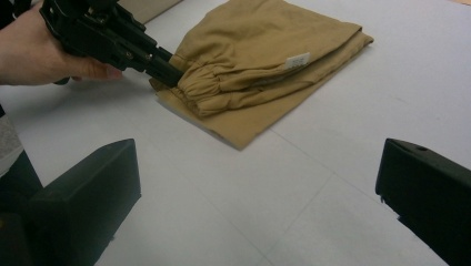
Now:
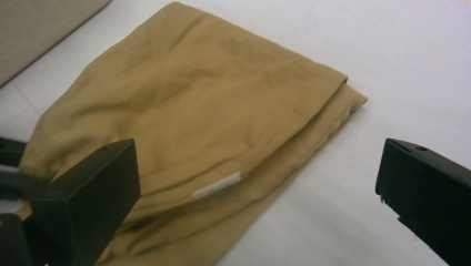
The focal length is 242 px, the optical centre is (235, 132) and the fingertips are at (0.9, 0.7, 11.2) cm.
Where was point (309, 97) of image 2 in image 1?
[339, 35]
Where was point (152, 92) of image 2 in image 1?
[246, 30]
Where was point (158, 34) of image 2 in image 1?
[246, 2]
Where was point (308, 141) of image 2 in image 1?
[340, 55]
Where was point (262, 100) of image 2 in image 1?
[311, 39]
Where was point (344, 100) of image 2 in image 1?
[360, 37]
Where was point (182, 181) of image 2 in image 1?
[273, 64]
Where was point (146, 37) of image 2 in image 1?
[239, 2]
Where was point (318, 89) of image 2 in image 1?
[344, 32]
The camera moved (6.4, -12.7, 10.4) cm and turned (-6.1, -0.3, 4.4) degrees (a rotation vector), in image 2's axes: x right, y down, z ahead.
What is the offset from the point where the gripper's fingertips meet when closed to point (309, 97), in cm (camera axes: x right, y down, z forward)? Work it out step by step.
Match in image 1: (339, 35)
Lens distortion: small
Without the rotation = (339, 35) rotated by (6.1, 0.3, -4.4) degrees = (337, -5)
Shift in y = -5 - 97 = -102 px
Pixels from centre = -5 - 132 = -137 px
Depth = (focal length · move down - pixels from centre · move ahead) / shift = (242 · (-12.7) - (-137) · 10.4) / (-102) = (-3073.4 - (-1424.8)) / (-102) = -1648.6 / (-102) = 16.2 cm
Right of the camera = (x - centre x) · depth / focal length = (309 - 235) · 16.2 / 242 = 5.0 cm
Down from the camera = (y - centre y) · depth / focal length = (97 - 132) · 16.2 / 242 = -2.3 cm
Offset = (right, down, depth) - fingertips = (5.0, -2.3, 16.2) - (0.9, 0.7, 11.2) = (4.1, -3.0, 5.0) cm
Between the fingers? no
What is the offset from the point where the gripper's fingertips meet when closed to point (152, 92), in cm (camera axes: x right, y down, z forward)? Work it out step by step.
Match in image 1: (246, 30)
Lens distortion: small
Without the rotation = (246, 30) rotated by (6.1, 0.3, -4.4) degrees = (239, -3)
Shift in y = -3 - 92 = -95 px
Pixels from centre = -3 - 132 = -135 px
Depth = (focal length · move down - pixels from centre · move ahead) / shift = (242 · (-12.7) - (-135) · 10.4) / (-95) = (-3073.4 - (-1404)) / (-95) = -1669.4 / (-95) = 17.6 cm
Right of the camera = (x - centre x) · depth / focal length = (152 - 235) · 17.6 / 242 = -6.0 cm
Down from the camera = (y - centre y) · depth / focal length = (92 - 132) · 17.6 / 242 = -2.9 cm
Offset = (right, down, depth) - fingertips = (-6.0, -2.9, 17.6) - (0.9, 0.7, 11.2) = (-6.9, -3.6, 6.4) cm
Between the fingers? no
